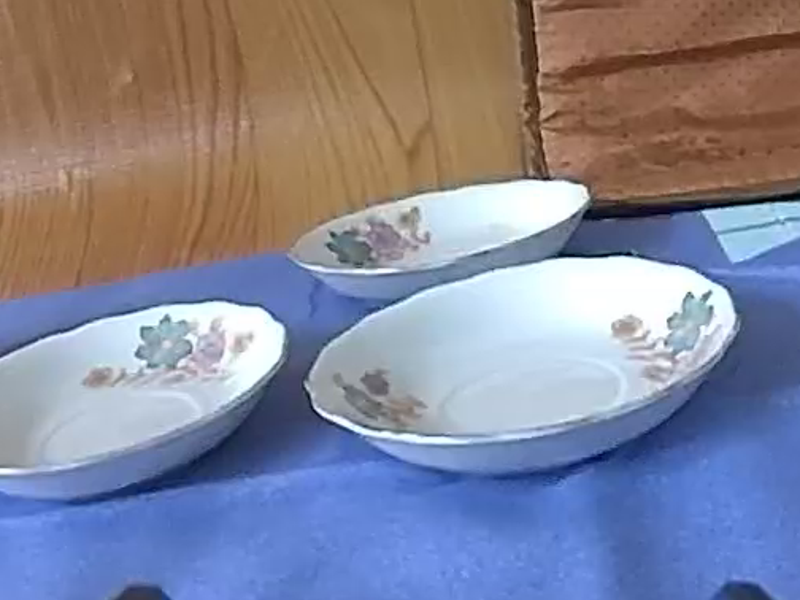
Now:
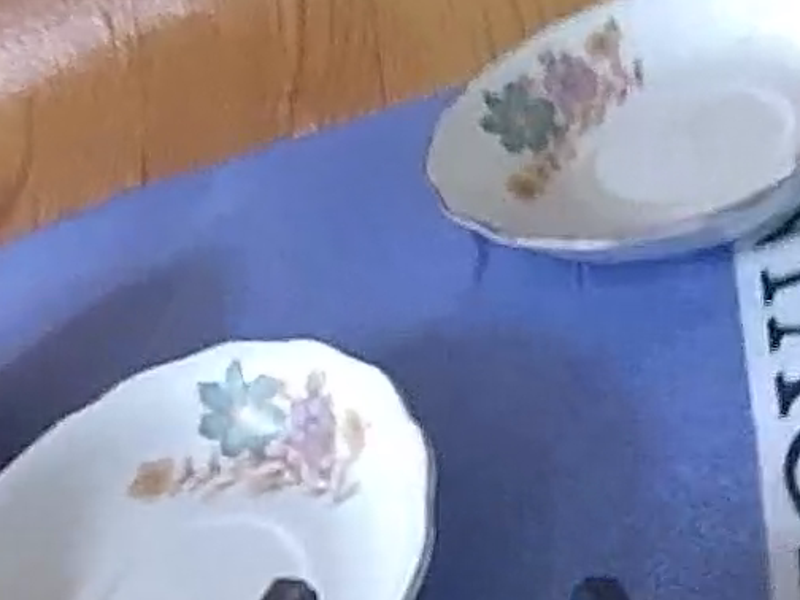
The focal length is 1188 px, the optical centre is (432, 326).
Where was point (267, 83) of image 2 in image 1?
[176, 237]
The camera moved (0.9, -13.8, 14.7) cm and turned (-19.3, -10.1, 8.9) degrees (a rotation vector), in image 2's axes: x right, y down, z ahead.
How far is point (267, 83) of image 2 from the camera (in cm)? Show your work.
Match in image 1: (176, 237)
Lens distortion: small
Corrected for the turn = (176, 237) rotated by (19.3, 10.1, -8.9) degrees = (335, -156)
Disparity in y = -156 - 83 = -239 px
Pixels from centre = -156 - 326 = -482 px
Depth = (focal length * move down - pixels from centre * move ahead) / disparity = (1188 * (-13.8) - (-482) * 14.7) / (-239) = (-16394.4 - (-7085.4)) / (-239) = -9309 / (-239) = 38.9 cm
